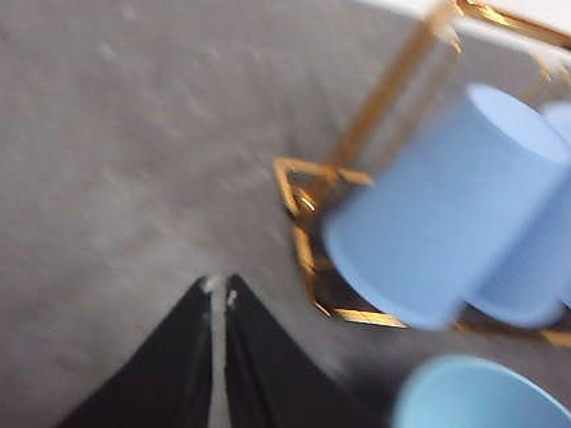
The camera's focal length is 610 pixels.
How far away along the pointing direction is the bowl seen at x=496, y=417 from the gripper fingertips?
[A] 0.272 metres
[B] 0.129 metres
[B]

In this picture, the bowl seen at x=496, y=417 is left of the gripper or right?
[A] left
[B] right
[B]

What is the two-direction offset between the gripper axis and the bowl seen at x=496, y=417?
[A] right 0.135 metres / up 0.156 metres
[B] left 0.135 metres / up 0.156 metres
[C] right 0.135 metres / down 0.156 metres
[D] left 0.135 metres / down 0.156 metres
[C]

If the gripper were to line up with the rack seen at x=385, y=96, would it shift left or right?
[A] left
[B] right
[B]

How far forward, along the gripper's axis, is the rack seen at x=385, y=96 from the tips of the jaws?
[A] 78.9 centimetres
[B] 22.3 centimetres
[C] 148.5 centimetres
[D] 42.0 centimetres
[B]

